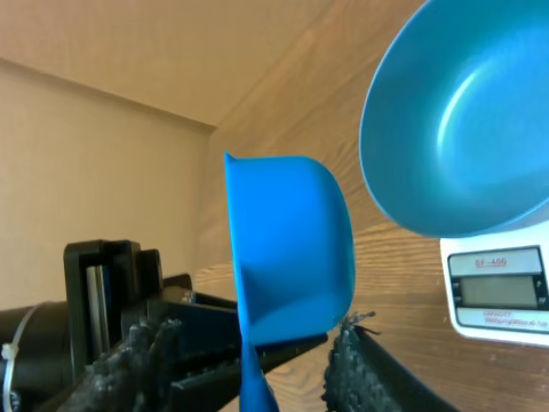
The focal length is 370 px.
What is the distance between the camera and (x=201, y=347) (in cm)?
13.5

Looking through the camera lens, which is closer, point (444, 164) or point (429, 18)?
point (429, 18)

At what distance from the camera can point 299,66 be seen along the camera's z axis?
0.62 meters

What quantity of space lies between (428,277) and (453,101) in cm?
15.2

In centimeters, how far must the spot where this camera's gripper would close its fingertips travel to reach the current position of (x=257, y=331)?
3.9

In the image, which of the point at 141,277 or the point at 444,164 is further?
the point at 444,164

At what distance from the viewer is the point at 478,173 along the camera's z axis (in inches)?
10.76

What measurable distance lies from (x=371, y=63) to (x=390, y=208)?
0.27 meters

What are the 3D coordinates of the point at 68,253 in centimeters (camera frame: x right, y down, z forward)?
(-7.4, 1.7, 12.9)

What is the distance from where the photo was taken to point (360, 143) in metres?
0.29

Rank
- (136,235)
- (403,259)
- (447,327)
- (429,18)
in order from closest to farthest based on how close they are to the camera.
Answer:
(429,18), (447,327), (403,259), (136,235)

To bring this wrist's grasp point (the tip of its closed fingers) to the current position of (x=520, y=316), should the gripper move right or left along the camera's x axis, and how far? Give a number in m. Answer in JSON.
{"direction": "right", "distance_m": 0.169}

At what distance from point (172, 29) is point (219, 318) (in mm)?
598

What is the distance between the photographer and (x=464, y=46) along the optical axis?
27.6 cm

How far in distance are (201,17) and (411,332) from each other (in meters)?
0.54

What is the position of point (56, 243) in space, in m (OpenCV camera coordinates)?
(-0.432, 0.074, 0.711)

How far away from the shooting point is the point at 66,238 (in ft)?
2.37

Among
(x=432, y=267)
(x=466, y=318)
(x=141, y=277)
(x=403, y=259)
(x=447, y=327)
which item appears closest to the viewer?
(x=141, y=277)

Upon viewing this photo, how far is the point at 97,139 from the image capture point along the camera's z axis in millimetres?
789

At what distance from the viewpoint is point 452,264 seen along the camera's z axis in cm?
29.9

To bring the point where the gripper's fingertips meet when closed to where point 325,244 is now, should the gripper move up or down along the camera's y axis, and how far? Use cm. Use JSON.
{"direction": "up", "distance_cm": 2.0}

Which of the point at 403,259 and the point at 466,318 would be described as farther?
the point at 403,259

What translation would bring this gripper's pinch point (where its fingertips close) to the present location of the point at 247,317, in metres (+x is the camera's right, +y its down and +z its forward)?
(-0.004, 0.003, 0.031)

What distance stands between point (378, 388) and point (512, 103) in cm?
26.3

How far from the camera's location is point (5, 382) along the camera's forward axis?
122mm

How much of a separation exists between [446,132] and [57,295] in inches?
28.45

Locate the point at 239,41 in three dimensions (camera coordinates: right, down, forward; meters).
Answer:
(-0.061, -0.284, 0.636)
